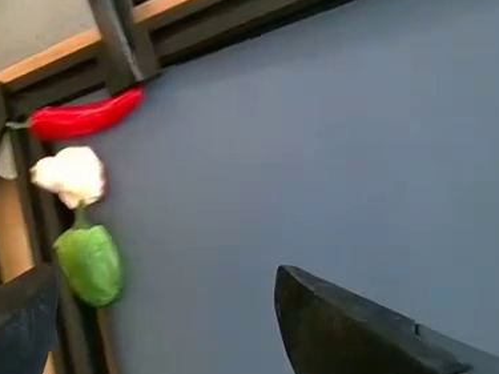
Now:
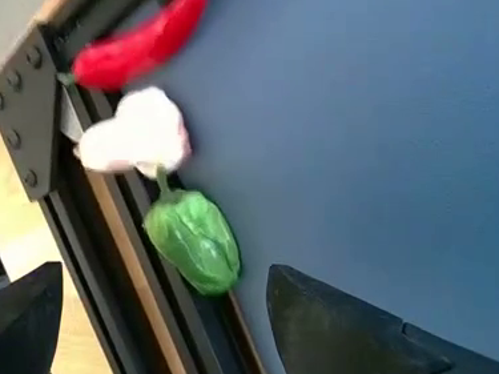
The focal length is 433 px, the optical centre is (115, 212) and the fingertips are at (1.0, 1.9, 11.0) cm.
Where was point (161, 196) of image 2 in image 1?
[75, 223]
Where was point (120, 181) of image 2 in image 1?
[36, 211]
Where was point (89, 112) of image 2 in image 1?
[25, 155]
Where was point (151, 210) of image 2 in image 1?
[64, 233]
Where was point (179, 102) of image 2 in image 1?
[103, 160]
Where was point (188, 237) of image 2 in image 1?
[92, 256]
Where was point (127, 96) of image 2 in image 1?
[65, 147]
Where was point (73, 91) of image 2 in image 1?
[15, 138]
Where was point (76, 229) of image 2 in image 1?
out of view
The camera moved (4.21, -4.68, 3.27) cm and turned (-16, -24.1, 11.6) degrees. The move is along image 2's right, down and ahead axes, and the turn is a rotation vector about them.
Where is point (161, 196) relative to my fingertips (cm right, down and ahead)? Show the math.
Match in image 1: (75, 223)
Lens distortion: small
With the camera's turn undone = (75, 223) rotated by (16, 24.1, -11.6) degrees = (254, 85)
Disparity in y = 85 - 196 = -111 px
Pixels from centre = 85 - 212 = -127 px
Depth = (focal length * move down - pixels from centre * move ahead) / disparity = (433 * (-4.68) - (-127) * 3.27) / (-111) = (-2026.44 - (-415.29)) / (-111) = -1611.15 / (-111) = 14.5 cm
Right of the camera = (x - centre x) * depth / focal length = (161 - 115) * 14.5 / 433 = 1.5 cm
Down from the camera = (y - centre y) * depth / focal length = (196 - 212) * 14.5 / 433 = -0.5 cm
From the fingertips = (right, down, depth) - fingertips = (1.5, -0.5, 14.5) - (1.0, 1.9, 11.0) = (0.5, -2.4, 3.5) cm
Is that point where the fingertips would close? no
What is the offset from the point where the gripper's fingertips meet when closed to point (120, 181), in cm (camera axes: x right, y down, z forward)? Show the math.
Match in image 1: (36, 211)
Lens distortion: small
With the camera's turn undone = (36, 211) rotated by (16, 24.1, -11.6) degrees = (210, 83)
Disparity in y = 83 - 181 = -98 px
Pixels from centre = 83 - 212 = -129 px
Depth = (focal length * move down - pixels from centre * move ahead) / disparity = (433 * (-4.68) - (-129) * 3.27) / (-98) = (-2026.44 - (-421.83)) / (-98) = -1604.61 / (-98) = 16.4 cm
Right of the camera = (x - centre x) * depth / focal length = (120 - 115) * 16.4 / 433 = 0.2 cm
Down from the camera = (y - centre y) * depth / focal length = (181 - 212) * 16.4 / 433 = -1.2 cm
From the fingertips = (right, down, depth) - fingertips = (0.2, -1.2, 16.4) - (1.0, 1.9, 11.0) = (-0.8, -3.1, 5.4) cm
Is that point where the fingertips would close? no
